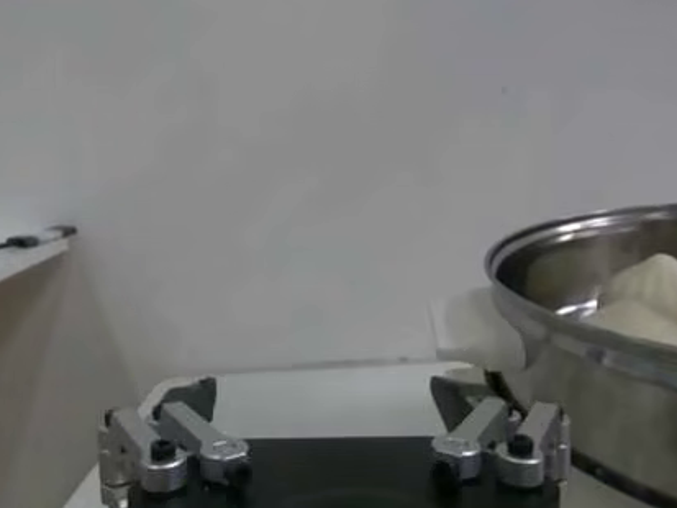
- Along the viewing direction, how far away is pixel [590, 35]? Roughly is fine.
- Around 593 millimetres.
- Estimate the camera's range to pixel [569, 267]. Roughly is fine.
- Around 421 millimetres.
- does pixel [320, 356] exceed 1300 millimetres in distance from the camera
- No.
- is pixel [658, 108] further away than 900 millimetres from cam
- No.
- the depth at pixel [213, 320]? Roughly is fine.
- Around 713 millimetres.
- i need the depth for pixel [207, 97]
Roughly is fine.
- Around 643 millimetres.
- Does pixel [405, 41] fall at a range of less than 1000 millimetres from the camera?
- Yes.
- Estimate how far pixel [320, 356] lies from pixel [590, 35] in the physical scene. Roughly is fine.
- Around 485 millimetres.
